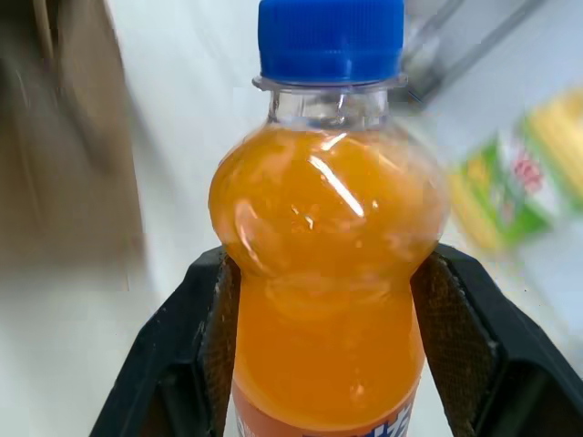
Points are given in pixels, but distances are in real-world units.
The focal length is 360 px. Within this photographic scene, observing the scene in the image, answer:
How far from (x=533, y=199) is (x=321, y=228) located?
52.2 cm

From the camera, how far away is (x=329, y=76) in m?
0.067

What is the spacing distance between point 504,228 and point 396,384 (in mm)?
514

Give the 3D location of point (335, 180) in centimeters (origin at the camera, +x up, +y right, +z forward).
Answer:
(0.7, 1.0, 7.2)

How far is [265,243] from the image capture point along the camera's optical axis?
7.5 centimetres

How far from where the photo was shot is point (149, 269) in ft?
0.795

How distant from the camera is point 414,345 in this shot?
0.298 ft

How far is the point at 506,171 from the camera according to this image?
1.625 ft

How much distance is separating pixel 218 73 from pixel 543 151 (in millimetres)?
420

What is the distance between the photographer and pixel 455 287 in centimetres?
7.1

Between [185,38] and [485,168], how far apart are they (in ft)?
1.428

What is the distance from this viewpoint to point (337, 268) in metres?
0.075

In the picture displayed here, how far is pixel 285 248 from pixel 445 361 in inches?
1.65

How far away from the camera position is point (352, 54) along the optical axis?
0.066m

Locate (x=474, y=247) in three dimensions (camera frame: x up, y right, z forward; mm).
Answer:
(-45, 284, 542)

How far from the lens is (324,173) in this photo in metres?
0.072

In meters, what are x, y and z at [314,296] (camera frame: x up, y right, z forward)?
(-0.018, 0.006, 0.080)

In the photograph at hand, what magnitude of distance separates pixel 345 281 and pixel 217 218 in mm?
32
